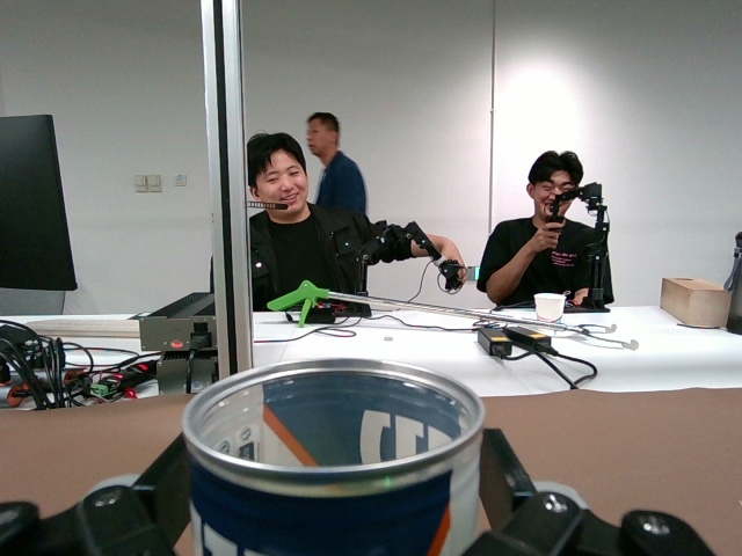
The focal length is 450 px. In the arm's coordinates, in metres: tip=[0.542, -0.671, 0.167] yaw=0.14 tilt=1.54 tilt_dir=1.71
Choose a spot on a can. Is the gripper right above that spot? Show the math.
Can: at (320, 456)
Going straight down, the gripper lands: below the image
Offset right in the image ≈ -0.007 m
Offset up in the image ≈ -0.017 m, ignoring height (the point only appears above the landing spot because of the viewpoint)
Image right, in the arm's axes = (cos(yaw), sin(yaw)) = (cos(0.14), sin(0.14)) = (0.990, 0.140)
Image up, in the arm's axes = (-sin(yaw), cos(yaw)) = (-0.140, 0.990)
Move = offset right * image right + offset up * image up = -0.007 * (0.990, 0.140) + (-0.017) * (-0.140, 0.990) = (-0.005, -0.018) m
Target = tip + move = (0.542, -0.671) + (-0.005, -0.018) = (0.537, -0.689) m
Distance to move = sqrt((-0.005)^2 + (-0.018)^2) = 0.019 m
Lined up (within 0.02 m)? 0.019 < 0.02, so yes
